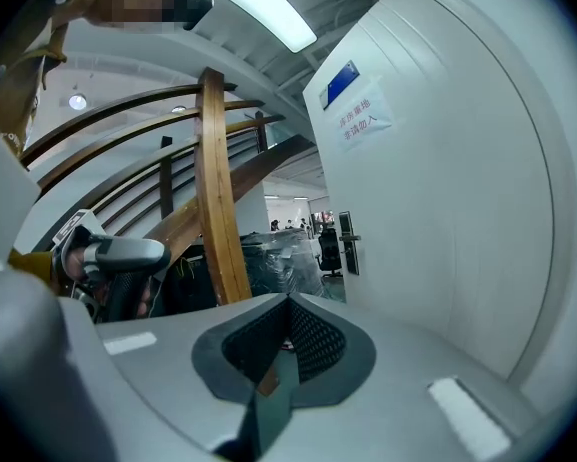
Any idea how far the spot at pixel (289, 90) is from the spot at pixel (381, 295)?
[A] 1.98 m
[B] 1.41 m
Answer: [A] 1.98 m
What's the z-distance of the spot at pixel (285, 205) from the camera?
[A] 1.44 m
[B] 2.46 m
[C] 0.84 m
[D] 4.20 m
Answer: [D] 4.20 m
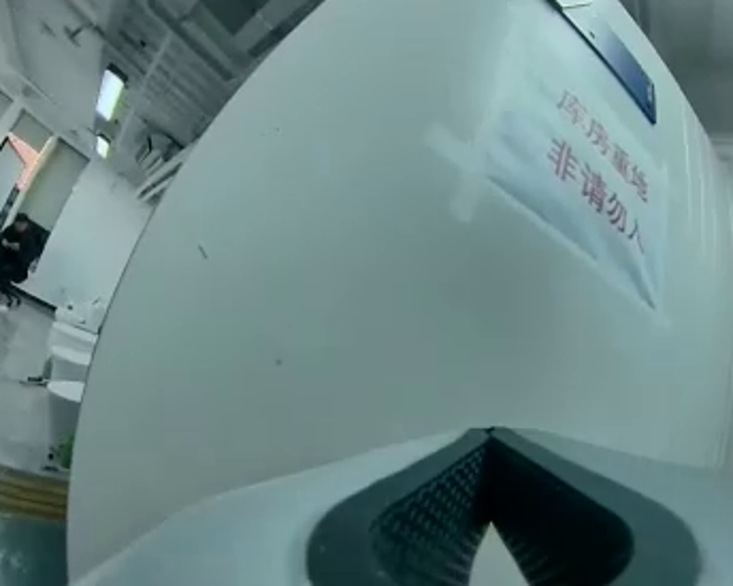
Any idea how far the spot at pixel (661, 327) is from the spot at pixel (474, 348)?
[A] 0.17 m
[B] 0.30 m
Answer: [B] 0.30 m
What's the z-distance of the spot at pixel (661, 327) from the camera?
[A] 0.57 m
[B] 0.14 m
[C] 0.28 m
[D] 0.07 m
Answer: [C] 0.28 m
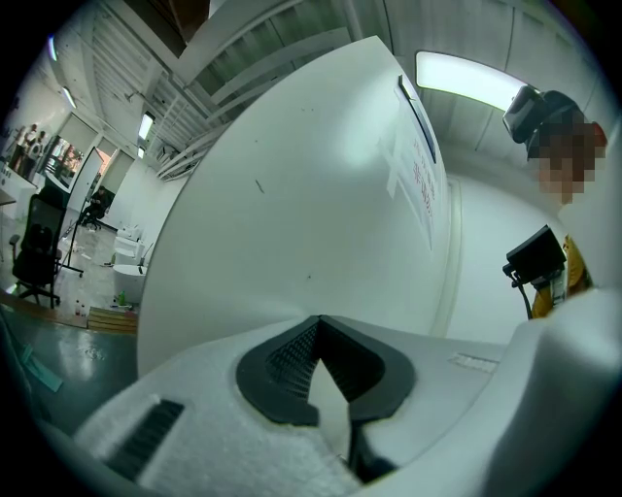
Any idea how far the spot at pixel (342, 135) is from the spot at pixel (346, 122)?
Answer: 0.02 m
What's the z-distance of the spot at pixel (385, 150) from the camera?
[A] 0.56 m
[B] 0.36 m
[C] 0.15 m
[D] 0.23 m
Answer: [C] 0.15 m
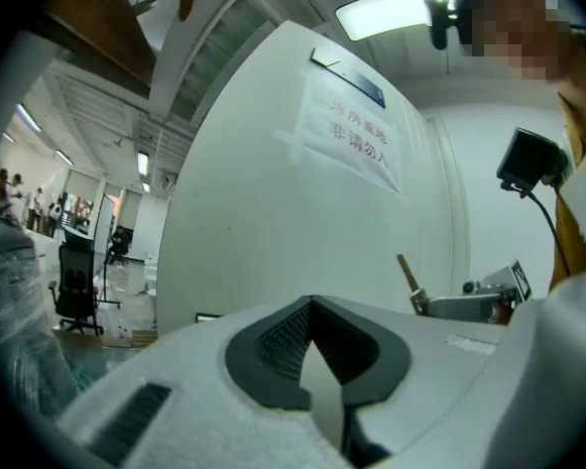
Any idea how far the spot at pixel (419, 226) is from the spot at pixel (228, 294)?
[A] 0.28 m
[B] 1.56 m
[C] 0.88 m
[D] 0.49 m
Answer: [D] 0.49 m
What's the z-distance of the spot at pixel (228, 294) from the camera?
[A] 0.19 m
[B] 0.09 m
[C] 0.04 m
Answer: [A] 0.19 m
